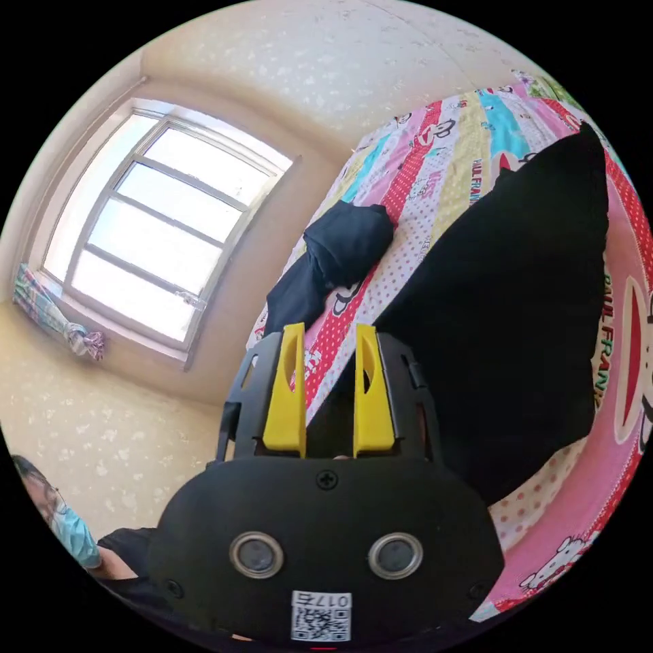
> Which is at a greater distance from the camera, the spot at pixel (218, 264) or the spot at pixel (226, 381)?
spot at pixel (226, 381)
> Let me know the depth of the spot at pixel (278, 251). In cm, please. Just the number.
140
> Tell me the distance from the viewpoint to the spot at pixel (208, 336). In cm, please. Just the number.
134
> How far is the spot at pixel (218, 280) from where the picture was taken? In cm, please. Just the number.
127
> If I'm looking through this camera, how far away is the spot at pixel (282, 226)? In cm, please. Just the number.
136
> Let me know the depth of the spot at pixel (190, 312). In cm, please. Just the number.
137
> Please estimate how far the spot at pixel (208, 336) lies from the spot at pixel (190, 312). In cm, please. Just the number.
29
